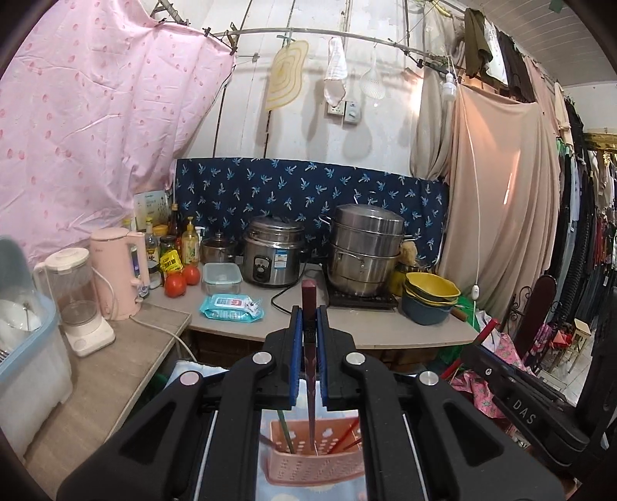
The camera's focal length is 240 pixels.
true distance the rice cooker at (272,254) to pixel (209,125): 84.0 cm
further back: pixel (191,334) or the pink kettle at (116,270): pixel (191,334)
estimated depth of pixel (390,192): 111.8 cm
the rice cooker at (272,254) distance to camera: 88.5 cm
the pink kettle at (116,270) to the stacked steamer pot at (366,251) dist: 79.7 cm
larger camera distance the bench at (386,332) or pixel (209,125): pixel (209,125)
